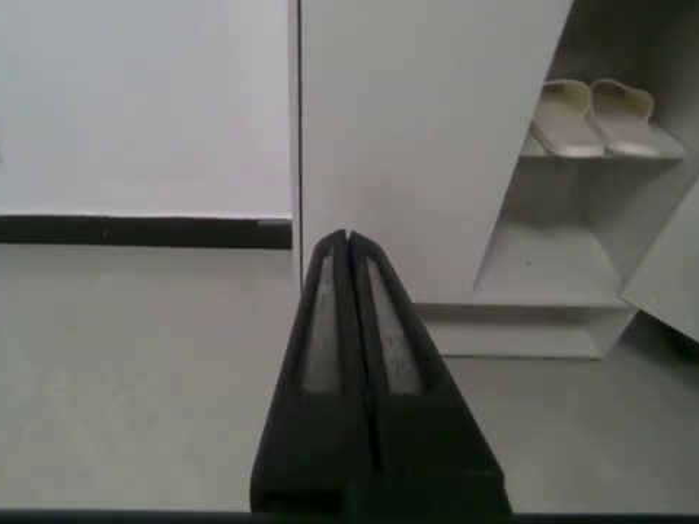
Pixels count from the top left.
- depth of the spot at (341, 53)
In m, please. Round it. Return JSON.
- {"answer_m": 0.44}
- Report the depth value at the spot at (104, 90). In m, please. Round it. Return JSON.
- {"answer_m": 0.71}
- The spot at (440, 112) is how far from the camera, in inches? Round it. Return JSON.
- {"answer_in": 19}
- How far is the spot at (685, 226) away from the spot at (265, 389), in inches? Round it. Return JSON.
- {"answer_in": 23}
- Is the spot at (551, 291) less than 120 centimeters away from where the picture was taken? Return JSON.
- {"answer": true}
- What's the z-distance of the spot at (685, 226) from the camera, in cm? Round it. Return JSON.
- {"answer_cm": 60}
